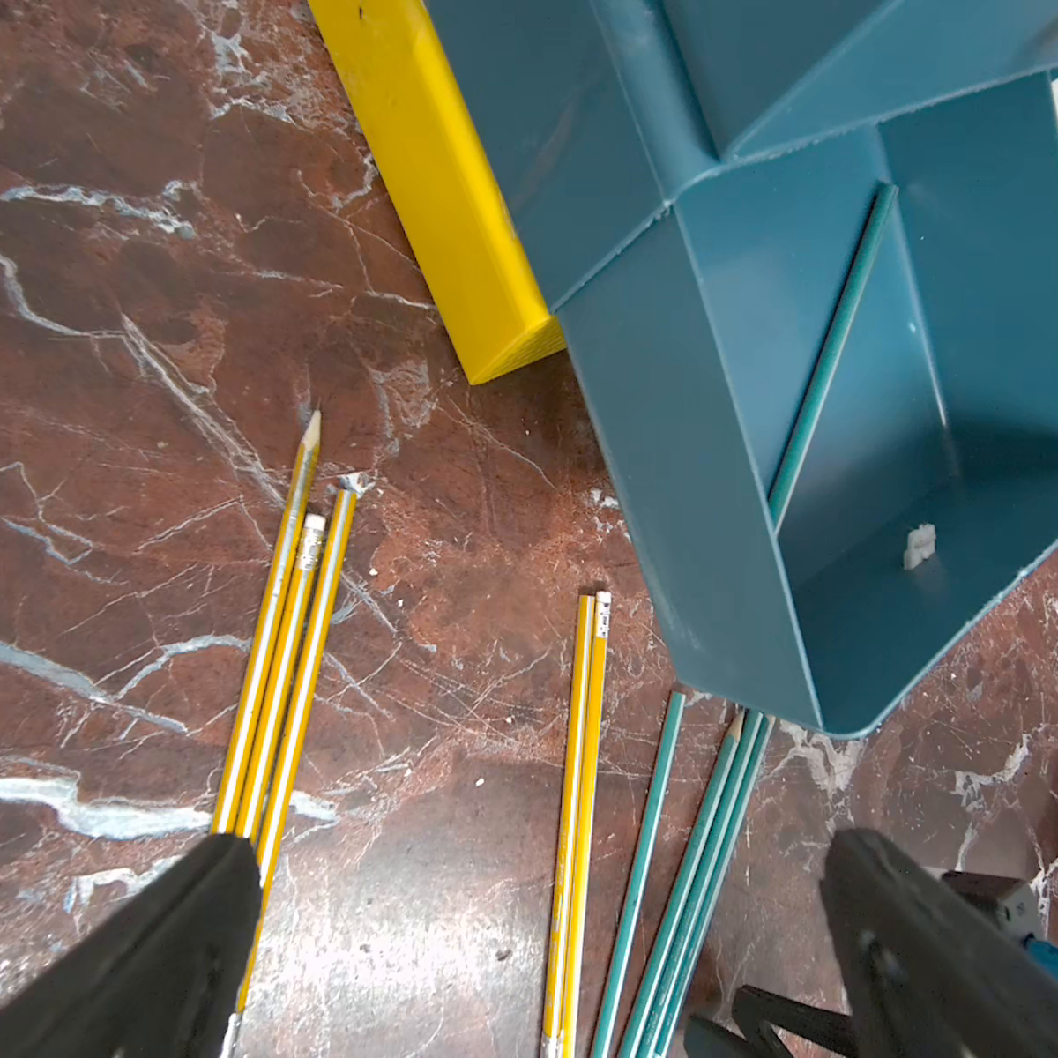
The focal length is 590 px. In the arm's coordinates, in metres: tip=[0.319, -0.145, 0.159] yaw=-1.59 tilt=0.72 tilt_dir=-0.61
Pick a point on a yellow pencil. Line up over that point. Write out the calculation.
Yellow pencil: at (246, 721)
Going straight down, the gripper lands at: (370, 709)
Offset right in the image ≈ -0.043 m
Offset up in the image ≈ 0.000 m
Image right, in the arm's axes = (cos(yaw), sin(yaw)) = (cos(-1.59), sin(-1.59)) = (-0.019, -1.000)
Image up, in the arm's axes = (-sin(yaw), cos(yaw)) = (1.000, -0.019)
Move = offset right · image right + offset up · image up = -0.043 · (-0.019, -1.000) + 0.000 · (1.000, -0.019) = (0.001, 0.043) m
Target = tip + move = (0.319, -0.145) + (0.001, 0.043) = (0.320, -0.102) m
Length of the move = √(0.001² + 0.043²) = 0.043 m
Lined up before the move (within 0.02 m)? 0.043 ≥ 0.02, so no
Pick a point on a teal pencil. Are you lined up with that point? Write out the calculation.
Teal pencil: at (675, 707)
Going straight down, the gripper lands at: (370, 709)
Offset right in the image ≈ 0.141 m
Offset up in the image ≈ -0.009 m
Image right, in the arm's axes = (cos(yaw), sin(yaw)) = (cos(-1.59), sin(-1.59)) = (-0.019, -1.000)
Image up, in the arm's axes = (-sin(yaw), cos(yaw)) = (1.000, -0.019)
Move = offset right · image right + offset up · image up = 0.141 · (-0.019, -1.000) + (-0.009) · (1.000, -0.019) = (-0.012, -0.141) m
Target = tip + move = (0.319, -0.145) + (-0.012, -0.141) = (0.307, -0.286) m
Length of the move = √((-0.012)² + (-0.141)²) = 0.142 m
Lined up (within 0.02 m)? 0.142 ≥ 0.02, so no
